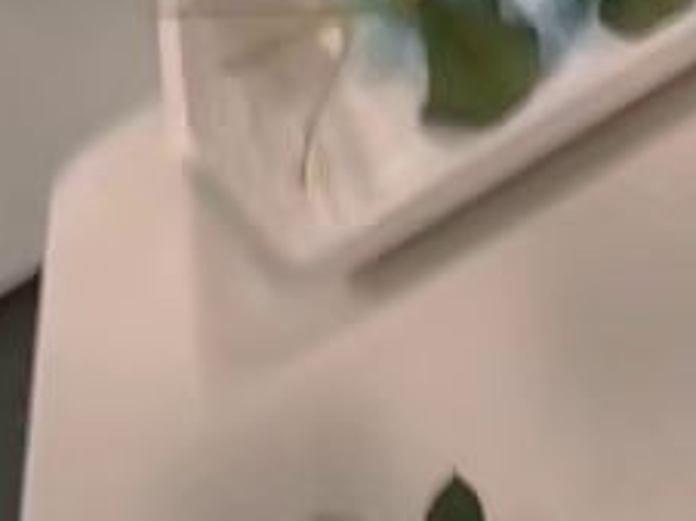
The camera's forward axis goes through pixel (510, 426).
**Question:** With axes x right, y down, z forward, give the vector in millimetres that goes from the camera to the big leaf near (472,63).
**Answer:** [-23, -221, 735]

